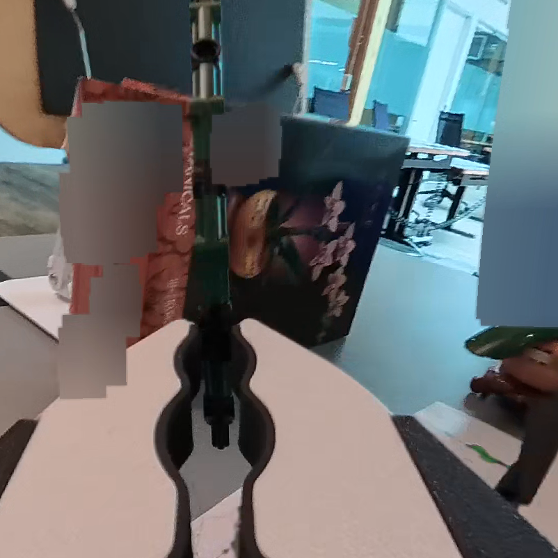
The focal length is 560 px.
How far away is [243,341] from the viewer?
0.117 meters

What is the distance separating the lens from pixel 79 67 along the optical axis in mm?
390

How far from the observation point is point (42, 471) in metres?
0.078

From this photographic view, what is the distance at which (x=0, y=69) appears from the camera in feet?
1.151

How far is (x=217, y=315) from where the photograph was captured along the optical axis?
0.130 m
